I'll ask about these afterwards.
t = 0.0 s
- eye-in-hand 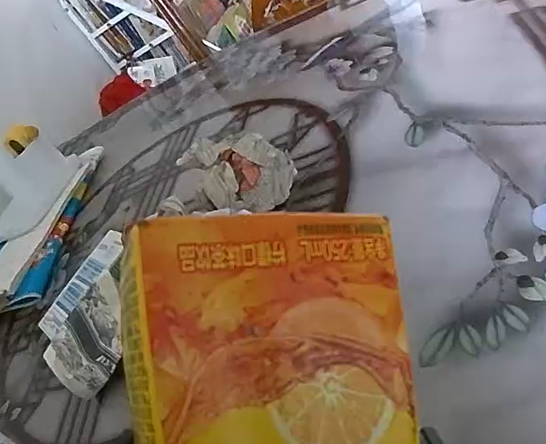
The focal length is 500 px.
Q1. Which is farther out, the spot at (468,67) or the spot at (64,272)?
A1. The spot at (64,272) is deeper.

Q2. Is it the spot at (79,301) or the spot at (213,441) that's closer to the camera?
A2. The closer one is the spot at (213,441).

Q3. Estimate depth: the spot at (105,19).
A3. 116 centimeters.

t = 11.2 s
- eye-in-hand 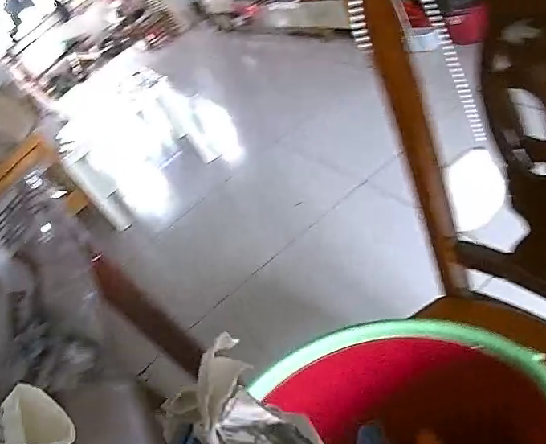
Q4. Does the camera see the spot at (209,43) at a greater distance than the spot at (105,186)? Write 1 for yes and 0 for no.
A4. 1

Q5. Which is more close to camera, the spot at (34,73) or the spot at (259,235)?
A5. The spot at (259,235) is in front.

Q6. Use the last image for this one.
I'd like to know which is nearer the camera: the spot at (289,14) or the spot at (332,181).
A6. The spot at (332,181), it seems.

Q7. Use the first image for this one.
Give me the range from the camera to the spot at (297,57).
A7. Estimated at 60 centimeters.

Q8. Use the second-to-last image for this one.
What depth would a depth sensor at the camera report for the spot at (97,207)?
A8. Its depth is about 60 centimeters.

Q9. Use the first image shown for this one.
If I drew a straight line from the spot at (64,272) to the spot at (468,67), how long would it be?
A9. 47 centimeters

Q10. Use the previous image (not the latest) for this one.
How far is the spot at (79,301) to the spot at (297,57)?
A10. approx 39 centimeters

